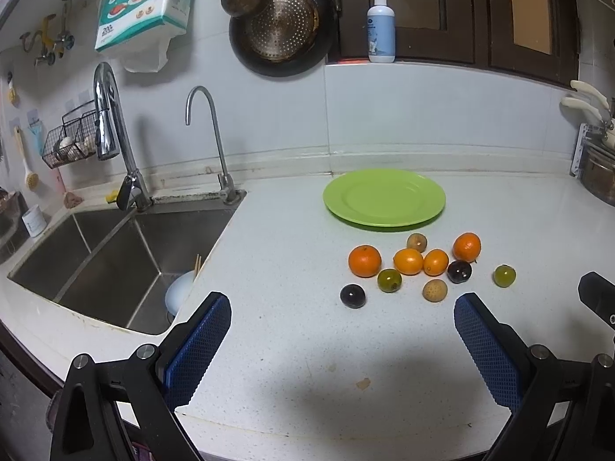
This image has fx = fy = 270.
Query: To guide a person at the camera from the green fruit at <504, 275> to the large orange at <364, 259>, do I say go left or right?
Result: left
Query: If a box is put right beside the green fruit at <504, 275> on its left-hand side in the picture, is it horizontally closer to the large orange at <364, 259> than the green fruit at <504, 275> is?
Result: yes
